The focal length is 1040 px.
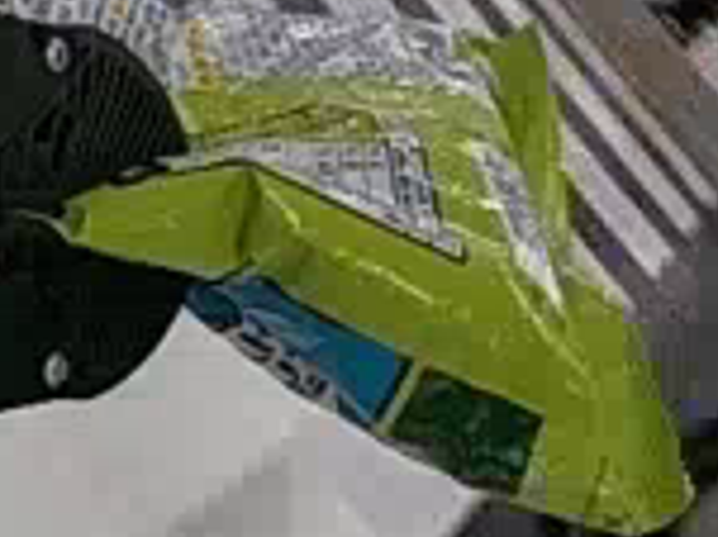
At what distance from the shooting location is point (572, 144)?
428.5 cm

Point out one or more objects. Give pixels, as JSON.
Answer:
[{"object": "pinched green bag", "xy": [435, 301]}]

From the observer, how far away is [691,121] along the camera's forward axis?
6.668 m

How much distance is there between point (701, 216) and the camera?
524.0 cm

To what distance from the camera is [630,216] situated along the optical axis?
13.729ft

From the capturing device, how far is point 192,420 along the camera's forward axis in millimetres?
497
